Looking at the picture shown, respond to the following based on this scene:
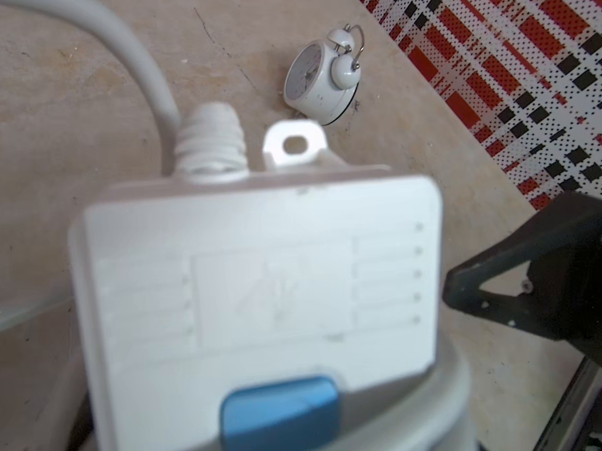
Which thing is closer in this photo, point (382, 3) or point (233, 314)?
point (233, 314)

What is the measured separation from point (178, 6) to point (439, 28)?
477 millimetres

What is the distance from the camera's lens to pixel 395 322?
0.226ft

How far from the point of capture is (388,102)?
55.1 centimetres

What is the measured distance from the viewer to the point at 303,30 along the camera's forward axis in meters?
0.542

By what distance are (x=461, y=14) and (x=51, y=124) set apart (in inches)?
26.22

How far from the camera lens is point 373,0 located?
28.75 inches

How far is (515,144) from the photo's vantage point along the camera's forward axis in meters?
0.648

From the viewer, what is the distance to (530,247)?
0.555ft

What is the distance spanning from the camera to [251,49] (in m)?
0.465

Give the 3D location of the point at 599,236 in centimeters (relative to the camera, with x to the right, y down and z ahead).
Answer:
(13.1, 0.4, 17.6)

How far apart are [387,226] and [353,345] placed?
0.070 ft

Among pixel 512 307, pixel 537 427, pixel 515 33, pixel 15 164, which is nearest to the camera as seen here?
pixel 512 307

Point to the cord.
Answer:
(102, 17)

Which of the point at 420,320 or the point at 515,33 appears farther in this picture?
the point at 515,33

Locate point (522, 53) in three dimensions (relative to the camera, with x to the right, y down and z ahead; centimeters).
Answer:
(34.5, -25.9, 59.6)

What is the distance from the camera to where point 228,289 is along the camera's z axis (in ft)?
0.190

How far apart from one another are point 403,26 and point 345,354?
77.4 centimetres
